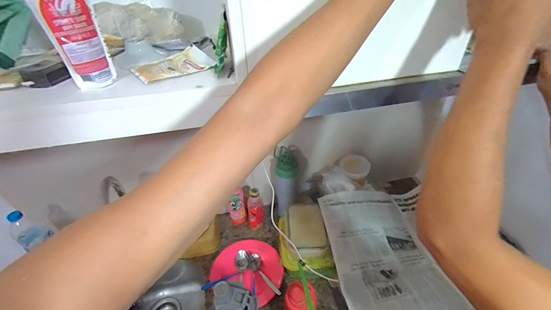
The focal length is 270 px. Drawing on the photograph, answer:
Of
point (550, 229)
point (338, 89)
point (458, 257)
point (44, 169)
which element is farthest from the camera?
point (44, 169)

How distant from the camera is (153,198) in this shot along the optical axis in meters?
0.231

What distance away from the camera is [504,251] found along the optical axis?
29.4 cm

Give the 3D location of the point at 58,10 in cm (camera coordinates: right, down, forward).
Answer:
(-27.6, -18.5, 34.0)

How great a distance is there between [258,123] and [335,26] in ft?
0.439

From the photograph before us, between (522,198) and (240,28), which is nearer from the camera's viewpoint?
(240,28)

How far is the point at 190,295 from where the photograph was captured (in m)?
0.959

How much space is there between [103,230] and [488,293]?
39.0cm

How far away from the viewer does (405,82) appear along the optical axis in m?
0.452

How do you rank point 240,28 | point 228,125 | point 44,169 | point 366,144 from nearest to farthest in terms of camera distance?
1. point 228,125
2. point 240,28
3. point 44,169
4. point 366,144

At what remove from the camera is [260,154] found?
292 millimetres

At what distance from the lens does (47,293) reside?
172 mm

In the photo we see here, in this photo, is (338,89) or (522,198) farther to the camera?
(522,198)

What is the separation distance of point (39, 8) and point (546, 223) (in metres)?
1.114

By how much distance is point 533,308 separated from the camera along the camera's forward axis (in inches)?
10.56

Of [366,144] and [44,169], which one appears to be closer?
[44,169]

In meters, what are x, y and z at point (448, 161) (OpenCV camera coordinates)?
(0.211, 0.008, 0.324)

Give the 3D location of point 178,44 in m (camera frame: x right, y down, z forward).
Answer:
(-0.180, -0.206, 0.495)

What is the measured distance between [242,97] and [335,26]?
0.125 metres

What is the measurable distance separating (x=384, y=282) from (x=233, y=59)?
2.295 feet

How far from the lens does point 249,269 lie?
0.823 m

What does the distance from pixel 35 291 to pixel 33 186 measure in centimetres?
85.5

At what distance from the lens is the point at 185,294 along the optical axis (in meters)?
0.960
